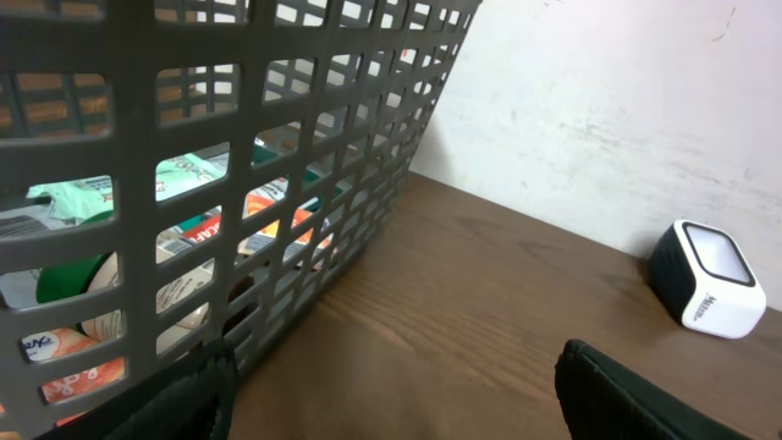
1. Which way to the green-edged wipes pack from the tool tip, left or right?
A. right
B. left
B.
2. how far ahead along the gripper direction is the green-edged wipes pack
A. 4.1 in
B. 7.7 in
B.
